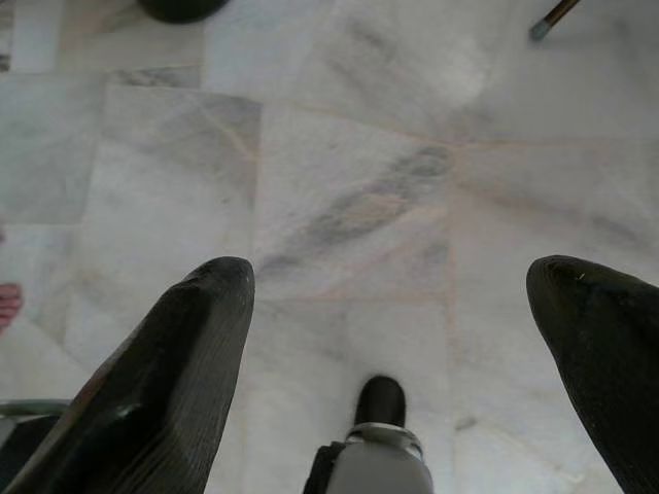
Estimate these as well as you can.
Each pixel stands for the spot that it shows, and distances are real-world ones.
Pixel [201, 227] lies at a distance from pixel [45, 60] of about 54.5cm.
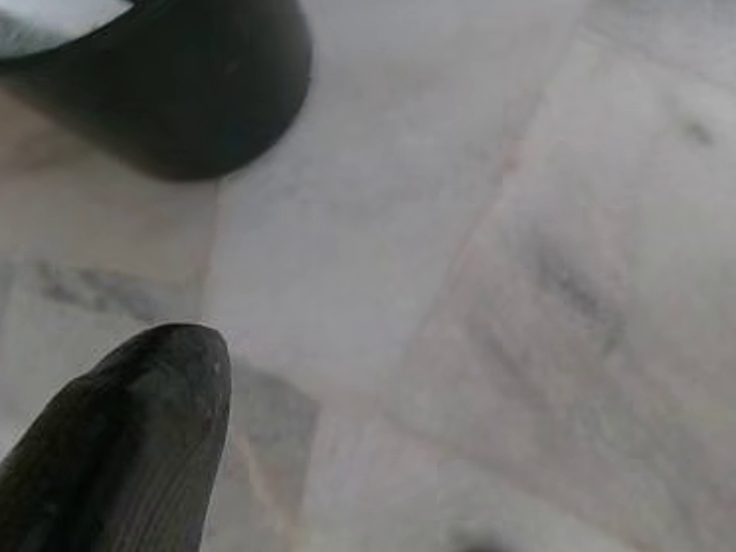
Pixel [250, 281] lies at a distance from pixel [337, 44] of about 24.5cm.
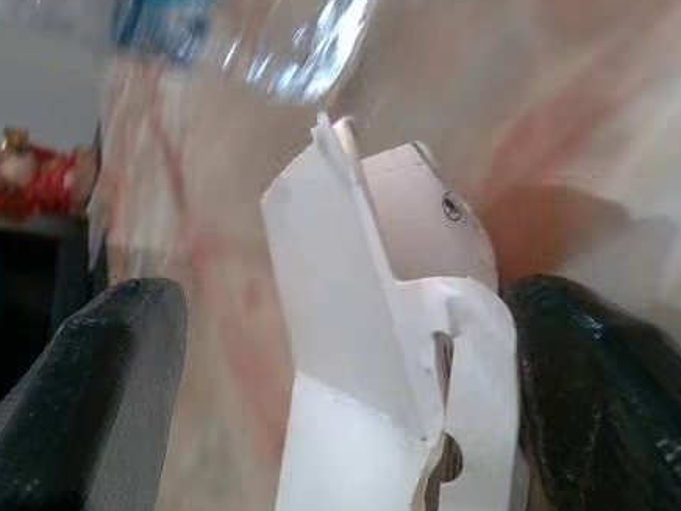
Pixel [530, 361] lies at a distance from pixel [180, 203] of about 27.2cm.
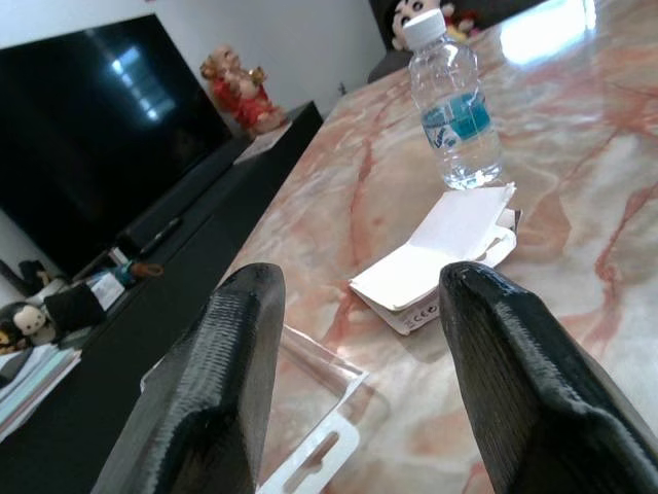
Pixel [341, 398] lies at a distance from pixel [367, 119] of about 55.1cm.
